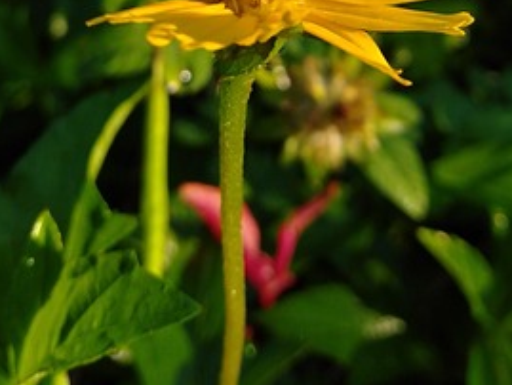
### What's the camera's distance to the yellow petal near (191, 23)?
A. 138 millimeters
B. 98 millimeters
A.

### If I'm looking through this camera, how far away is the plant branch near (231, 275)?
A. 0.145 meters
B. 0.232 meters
A.

